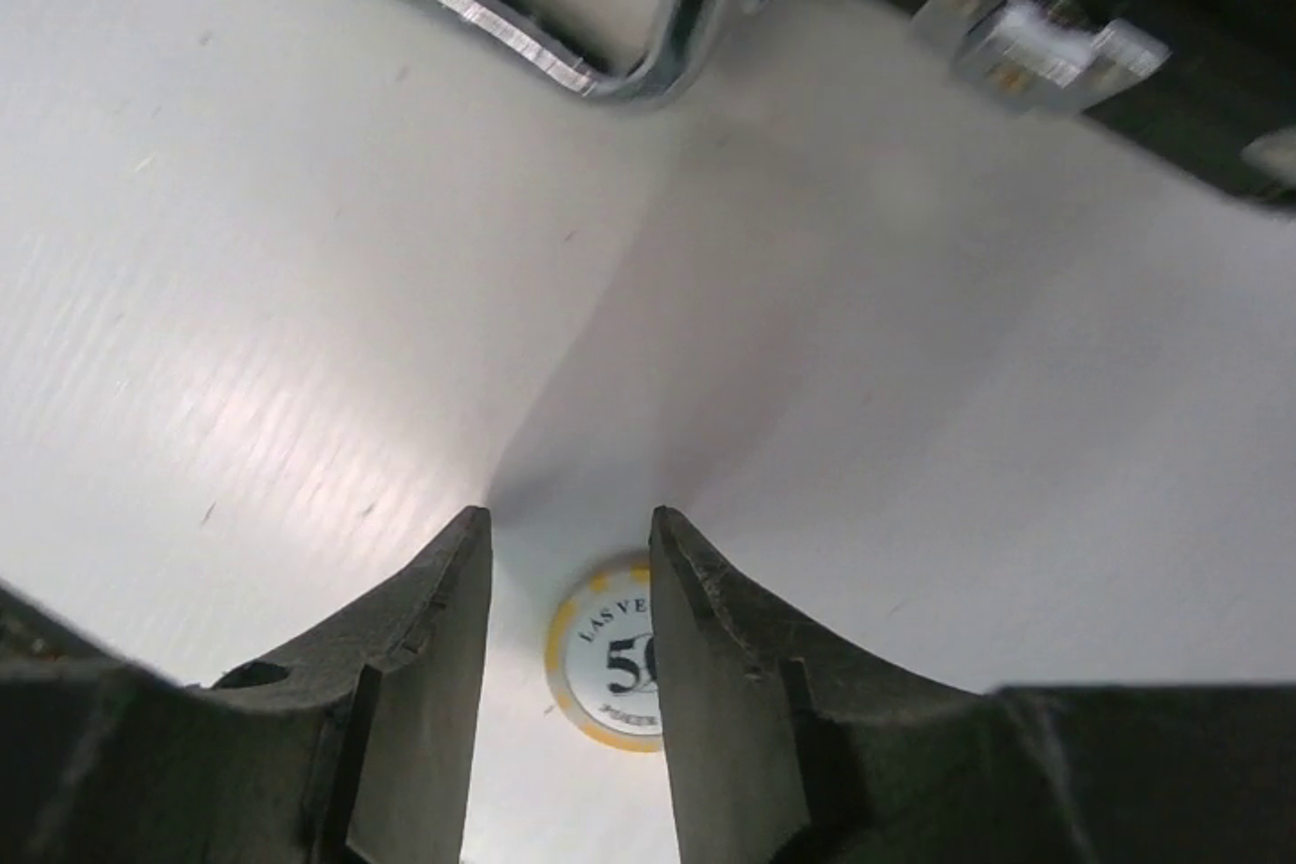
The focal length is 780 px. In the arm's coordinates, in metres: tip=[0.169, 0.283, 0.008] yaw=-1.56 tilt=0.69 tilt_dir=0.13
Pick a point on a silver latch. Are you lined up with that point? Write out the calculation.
Silver latch: at (1025, 49)
Going straight down, the gripper lands at: (572, 514)
Gap right in the picture ≈ 0.062 m
Gap up in the picture ≈ 0.075 m
Picture right, in the arm's axes = (cos(yaw), sin(yaw)) = (cos(-1.56), sin(-1.56)) = (0.011, -1.000)
Picture up, in the arm's axes = (-sin(yaw), cos(yaw)) = (1.000, 0.011)
Move = gap right × picture right + gap up × picture up = 0.062 × (0.011, -1.000) + 0.075 × (1.000, 0.011) = (0.076, -0.061) m
Target = tip + move = (0.169, 0.283) + (0.076, -0.061) = (0.245, 0.222) m
Distance to move = √(0.076² + (-0.061)²) = 0.097 m
Lined up (within 0.02 m)? 0.097 ≥ 0.02, so no
